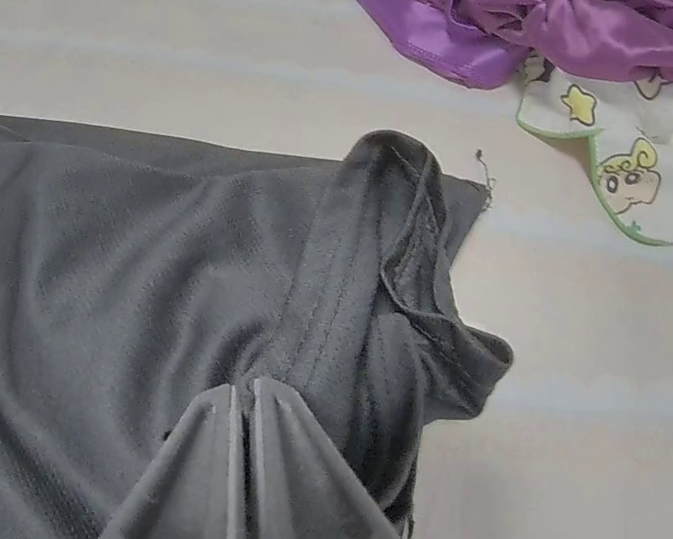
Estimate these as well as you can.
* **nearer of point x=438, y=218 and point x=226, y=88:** point x=438, y=218
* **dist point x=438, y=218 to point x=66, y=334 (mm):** 140
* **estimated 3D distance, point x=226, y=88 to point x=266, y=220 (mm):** 108
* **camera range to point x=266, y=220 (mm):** 159
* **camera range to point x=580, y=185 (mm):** 218
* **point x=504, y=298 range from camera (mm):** 185
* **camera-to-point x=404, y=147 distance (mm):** 170
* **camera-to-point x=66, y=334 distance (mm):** 128
